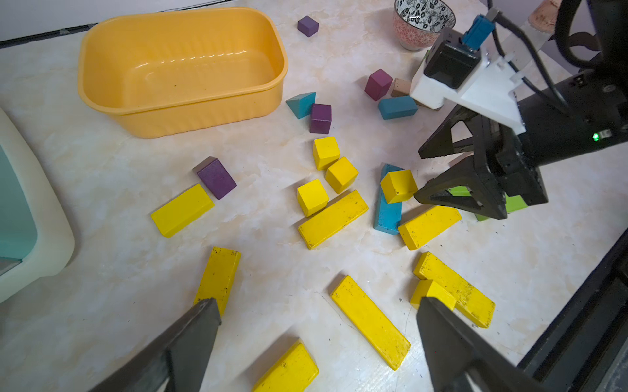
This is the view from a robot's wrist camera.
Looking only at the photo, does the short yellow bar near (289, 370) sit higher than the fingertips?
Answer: no
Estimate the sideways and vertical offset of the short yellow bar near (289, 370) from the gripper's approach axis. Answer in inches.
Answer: 1.0in left / 5.4in down
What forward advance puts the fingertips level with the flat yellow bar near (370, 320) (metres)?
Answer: 0.085m
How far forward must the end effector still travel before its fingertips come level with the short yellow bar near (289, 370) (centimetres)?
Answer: 4.4cm
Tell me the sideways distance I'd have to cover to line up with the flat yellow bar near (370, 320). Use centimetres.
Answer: 5.7cm right
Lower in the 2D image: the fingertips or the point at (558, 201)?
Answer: the fingertips
